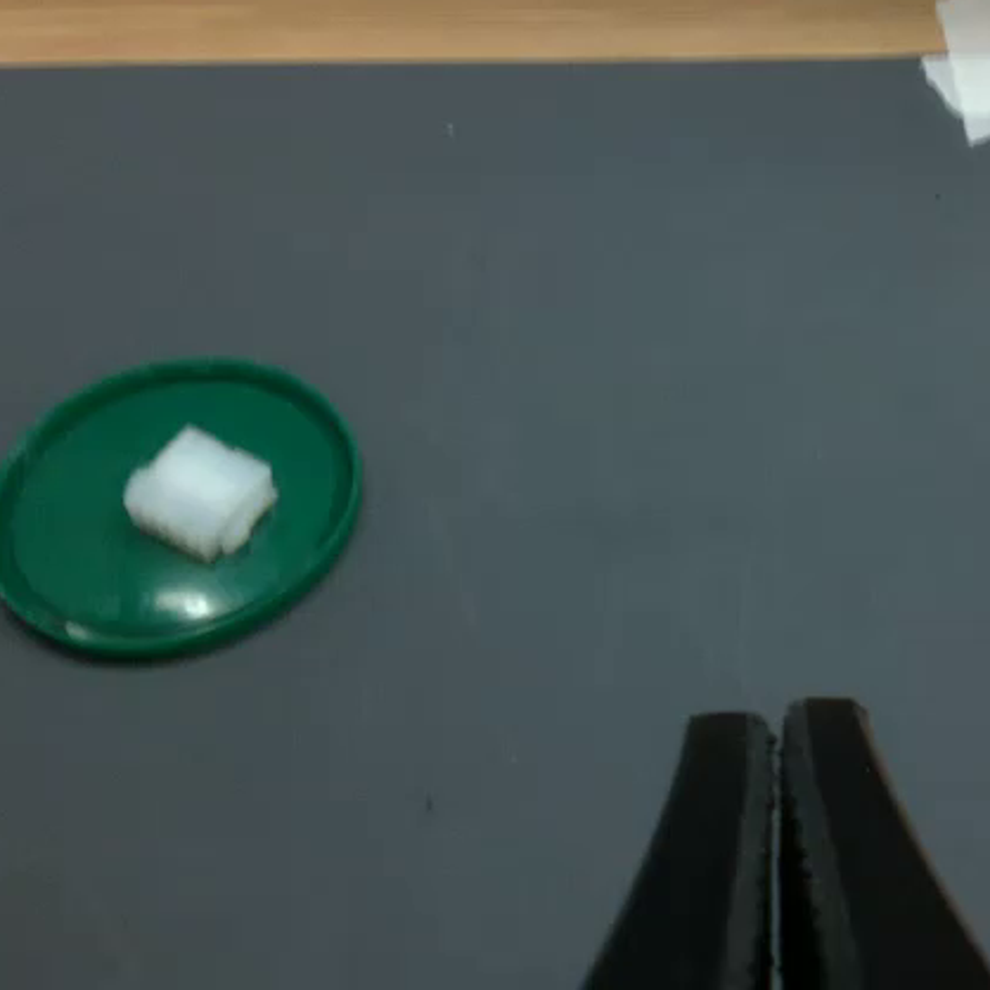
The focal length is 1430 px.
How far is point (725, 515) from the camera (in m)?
0.352
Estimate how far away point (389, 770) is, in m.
0.309
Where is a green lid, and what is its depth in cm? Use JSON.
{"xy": [294, 550], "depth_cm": 34.1}
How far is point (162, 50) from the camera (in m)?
0.469
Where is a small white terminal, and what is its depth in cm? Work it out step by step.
Position in the image: (200, 496)
Endpoints: (146, 466), (256, 521)
Apparent span = sqrt((256 - 146)**2 + (521 - 466)**2) = 123 px
True span ~ 2.8 cm
Distance from the camera = focal length * true span / apparent span = 1430 * 2.8 / 123 = 32.6 cm
